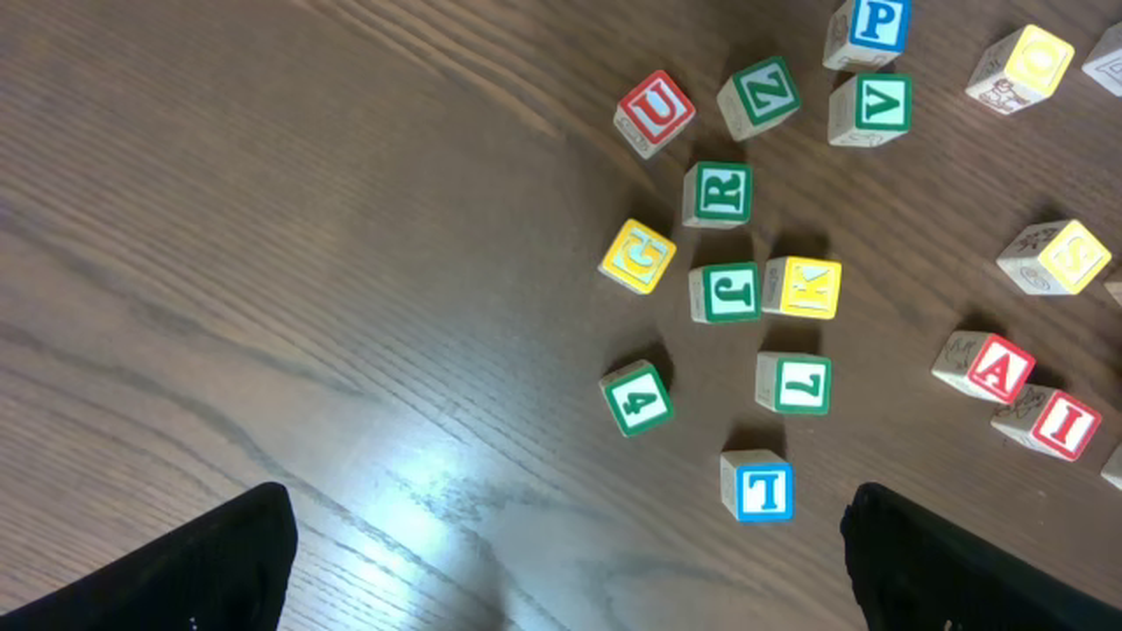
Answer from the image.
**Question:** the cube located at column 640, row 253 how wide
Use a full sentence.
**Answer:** The width of the cube located at column 640, row 253 is 2.9 centimeters.

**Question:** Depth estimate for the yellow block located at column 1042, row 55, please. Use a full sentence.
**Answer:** The yellow block located at column 1042, row 55 has a depth from the camera of 29.8 centimeters.

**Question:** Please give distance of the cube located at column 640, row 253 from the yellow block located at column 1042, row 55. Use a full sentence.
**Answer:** The cube located at column 640, row 253 and the yellow block located at column 1042, row 55 sit about 23.7 centimeters from each other.

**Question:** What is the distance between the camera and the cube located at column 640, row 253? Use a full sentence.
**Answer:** In this image, the depth of the cube located at column 640, row 253 is roughly 30.0 centimeters.

